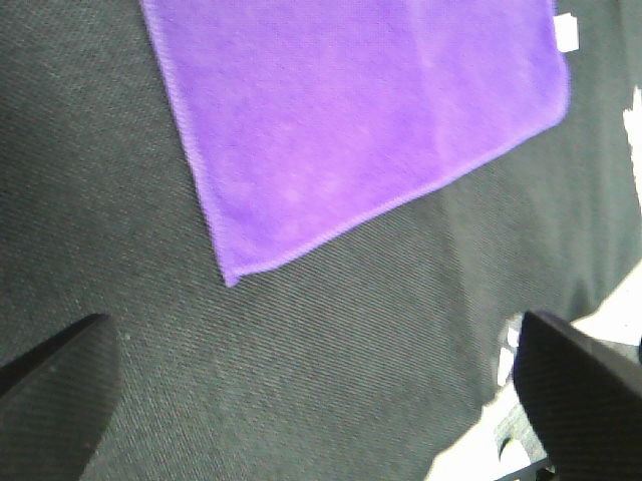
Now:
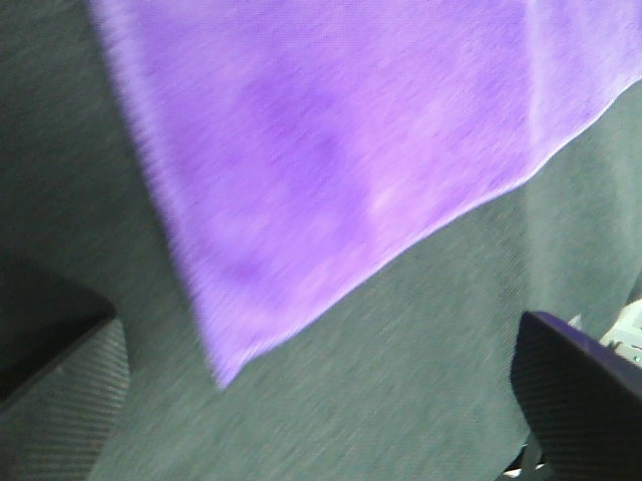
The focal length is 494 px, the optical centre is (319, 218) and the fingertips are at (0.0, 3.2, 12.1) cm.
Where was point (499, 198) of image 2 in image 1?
[425, 198]
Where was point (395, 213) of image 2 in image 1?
[343, 198]
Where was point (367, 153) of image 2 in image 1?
[319, 155]
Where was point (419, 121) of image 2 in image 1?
[356, 138]
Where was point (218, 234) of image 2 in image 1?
[224, 190]
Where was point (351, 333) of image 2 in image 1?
[318, 280]
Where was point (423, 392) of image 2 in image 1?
[381, 343]
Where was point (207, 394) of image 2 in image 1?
[219, 288]
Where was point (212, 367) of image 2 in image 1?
[222, 272]
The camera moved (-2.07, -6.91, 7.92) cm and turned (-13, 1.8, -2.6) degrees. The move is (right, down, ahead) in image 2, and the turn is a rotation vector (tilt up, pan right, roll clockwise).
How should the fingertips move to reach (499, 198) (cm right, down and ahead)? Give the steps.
Match in image 1: (425, 198)
Lens distortion: small
Without the rotation = (425, 198) rotated by (13, -1.8, 2.6) degrees = (416, 88)
Parallax in y = 88 - 198 = -110 px
Pixels from centre = 88 - 218 = -130 px
Depth = (focal length * move down - pixels from centre * move ahead) / parallax = (494 * (-6.91) - (-130) * 7.92) / (-110) = (-3413.54 - (-1029.6)) / (-110) = -2383.94 / (-110) = 21.7 cm
Right of the camera = (x - centre x) * depth / focal length = (499 - 319) * 21.7 / 494 = 7.9 cm
Down from the camera = (y - centre y) * depth / focal length = (198 - 218) * 21.7 / 494 = -0.9 cm
Offset = (right, down, depth) - fingertips = (7.9, -0.9, 21.7) - (0.0, 3.2, 12.1) = (7.9, -4.1, 9.6) cm
Between the fingers? no
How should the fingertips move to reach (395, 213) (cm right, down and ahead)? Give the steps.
Match in image 1: (343, 198)
Lens distortion: small
Without the rotation = (343, 198) rotated by (13, -1.8, 2.6) degrees = (332, 84)
Parallax in y = 84 - 213 = -129 px
Pixels from centre = 84 - 218 = -134 px
Depth = (focal length * move down - pixels from centre * move ahead) / parallax = (494 * (-6.91) - (-134) * 7.92) / (-129) = (-3413.54 - (-1061.28)) / (-129) = -2352.26 / (-129) = 18.2 cm
Right of the camera = (x - centre x) * depth / focal length = (395 - 319) * 18.2 / 494 = 2.8 cm
Down from the camera = (y - centre y) * depth / focal length = (213 - 218) * 18.2 / 494 = -0.2 cm
Offset = (right, down, depth) - fingertips = (2.8, -0.2, 18.2) - (0.0, 3.2, 12.1) = (2.8, -3.4, 6.1) cm
Between the fingers? no
